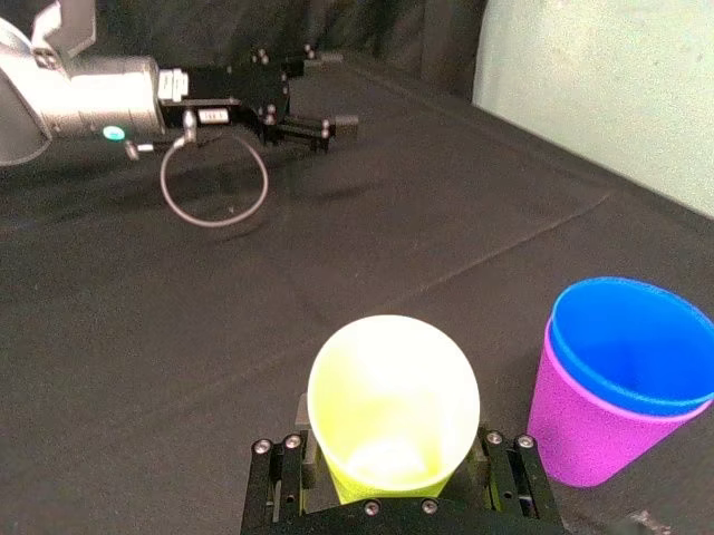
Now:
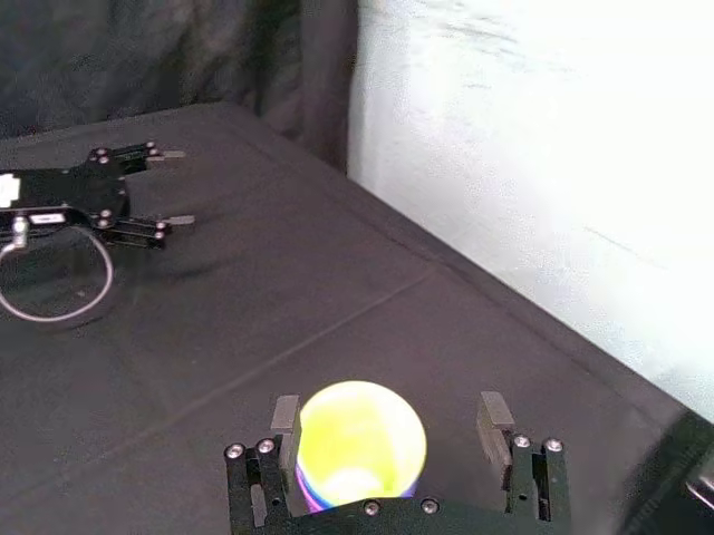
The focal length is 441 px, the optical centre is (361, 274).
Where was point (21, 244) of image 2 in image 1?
[191, 138]
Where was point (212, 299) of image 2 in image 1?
[365, 218]
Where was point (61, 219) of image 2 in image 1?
[226, 117]
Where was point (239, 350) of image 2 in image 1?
[403, 266]
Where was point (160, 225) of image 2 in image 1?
[325, 124]
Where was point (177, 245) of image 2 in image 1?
[320, 170]
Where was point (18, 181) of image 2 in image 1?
[186, 76]
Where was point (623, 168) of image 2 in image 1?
out of view
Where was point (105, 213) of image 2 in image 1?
[271, 108]
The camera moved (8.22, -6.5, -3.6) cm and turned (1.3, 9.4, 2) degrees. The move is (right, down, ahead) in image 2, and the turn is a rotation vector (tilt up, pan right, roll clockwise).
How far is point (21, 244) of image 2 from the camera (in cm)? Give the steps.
In image 1: (191, 138)
Lens distortion: small
With the camera's turn undone = (191, 138) rotated by (-1.3, -9.4, -2) degrees = (98, 146)
Shift in y = 146 - 244 = -98 px
Pixels from centre = 146 - 274 = -128 px
Depth = (focal length * move down - pixels from centre * move ahead) / shift = (441 * (-6.5) - (-128) * (-3.6)) / (-98) = (-2866.5 - 460.8) / (-98) = -3327.3 / (-98) = 34.0 cm
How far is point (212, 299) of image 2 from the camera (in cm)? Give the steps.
In image 1: (365, 218)
Lens distortion: small
With the camera's turn undone = (365, 218) rotated by (-1.3, -9.4, -2) degrees = (290, 229)
Shift in x = 290 - 212 = 78 px
Pixels from centre = 290 - 361 = -71 px
Depth = (focal length * move right - pixels from centre * move ahead) / shift = (441 * 8.22 - (-71) * (-3.6)) / 78 = (3625.02 - 255.6) / 78 = 3369.42 / 78 = 43.2 cm
